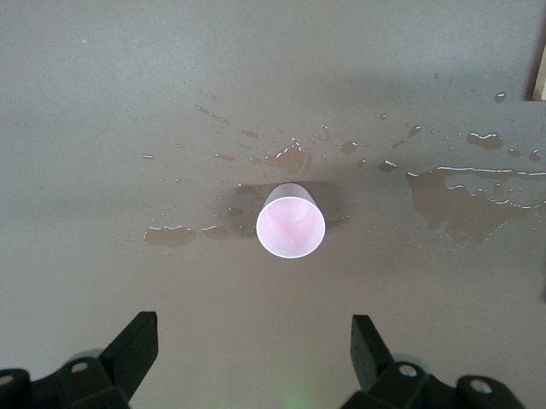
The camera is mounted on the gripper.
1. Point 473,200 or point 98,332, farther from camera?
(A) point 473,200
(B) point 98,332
B
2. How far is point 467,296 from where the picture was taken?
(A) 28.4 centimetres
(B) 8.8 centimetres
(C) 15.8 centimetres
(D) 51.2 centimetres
D
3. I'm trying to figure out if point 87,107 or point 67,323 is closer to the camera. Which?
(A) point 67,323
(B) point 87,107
B
